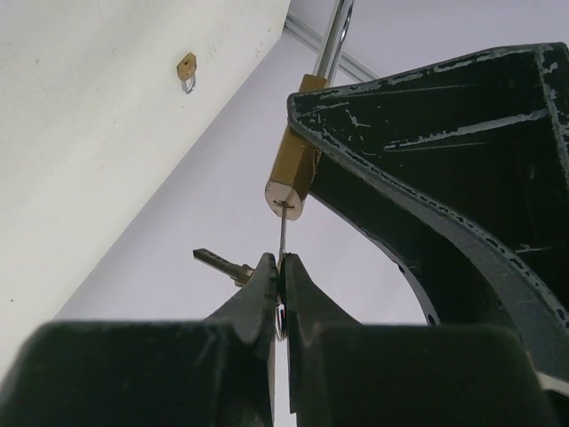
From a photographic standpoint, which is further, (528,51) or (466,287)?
(466,287)

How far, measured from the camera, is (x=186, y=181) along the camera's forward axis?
2.372 ft

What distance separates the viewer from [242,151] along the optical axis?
76.0 cm

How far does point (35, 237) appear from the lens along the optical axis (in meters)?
0.40

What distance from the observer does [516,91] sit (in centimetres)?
11.0

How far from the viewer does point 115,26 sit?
0.30m

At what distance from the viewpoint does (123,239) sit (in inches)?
26.69

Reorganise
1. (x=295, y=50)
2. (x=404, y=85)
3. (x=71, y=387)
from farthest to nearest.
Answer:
(x=295, y=50)
(x=404, y=85)
(x=71, y=387)

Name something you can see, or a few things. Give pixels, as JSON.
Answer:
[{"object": "key", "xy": [282, 233]}]

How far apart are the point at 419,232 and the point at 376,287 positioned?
2.080 feet

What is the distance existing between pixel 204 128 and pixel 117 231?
0.27 m

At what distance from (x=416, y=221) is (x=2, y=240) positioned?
1.293 feet

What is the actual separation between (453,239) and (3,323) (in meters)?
0.57

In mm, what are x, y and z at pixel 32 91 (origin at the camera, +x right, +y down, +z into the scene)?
(-198, -97, 267)

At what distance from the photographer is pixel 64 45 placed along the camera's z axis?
268mm

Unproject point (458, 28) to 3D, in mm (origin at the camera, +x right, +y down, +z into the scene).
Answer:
(324, -353, 643)

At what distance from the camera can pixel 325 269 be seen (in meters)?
0.76

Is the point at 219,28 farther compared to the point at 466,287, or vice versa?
the point at 219,28
